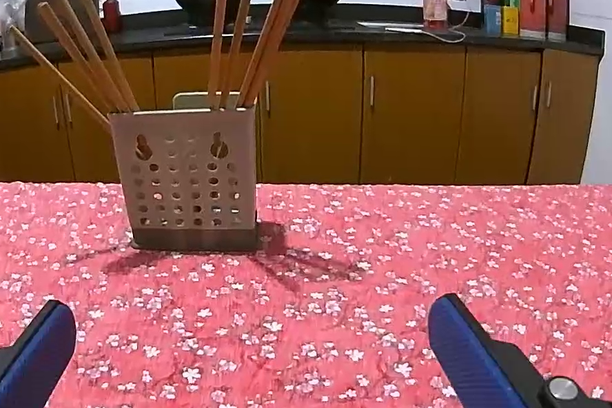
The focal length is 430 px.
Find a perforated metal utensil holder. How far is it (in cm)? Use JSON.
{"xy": [186, 165], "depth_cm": 38.1}
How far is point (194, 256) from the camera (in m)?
0.407
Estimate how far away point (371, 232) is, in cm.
43.8
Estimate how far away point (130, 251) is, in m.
0.417
